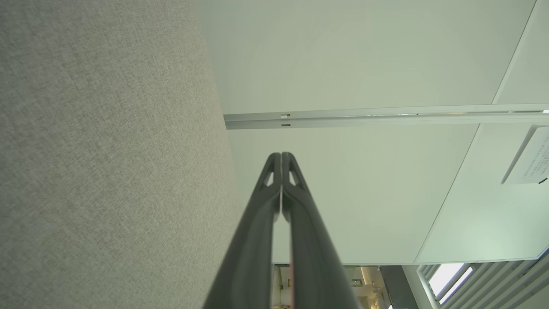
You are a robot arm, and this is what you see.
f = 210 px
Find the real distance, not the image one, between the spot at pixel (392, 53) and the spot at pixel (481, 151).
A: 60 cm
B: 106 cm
A
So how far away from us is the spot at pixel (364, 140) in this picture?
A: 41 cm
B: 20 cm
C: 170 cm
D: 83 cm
D
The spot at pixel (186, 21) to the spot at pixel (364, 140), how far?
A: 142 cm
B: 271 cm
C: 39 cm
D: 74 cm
D
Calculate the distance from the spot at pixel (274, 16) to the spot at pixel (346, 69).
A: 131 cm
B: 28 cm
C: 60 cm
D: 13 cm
B
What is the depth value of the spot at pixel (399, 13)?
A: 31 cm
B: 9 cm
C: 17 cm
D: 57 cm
D
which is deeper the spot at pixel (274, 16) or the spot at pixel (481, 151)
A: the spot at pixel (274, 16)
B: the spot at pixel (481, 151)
B
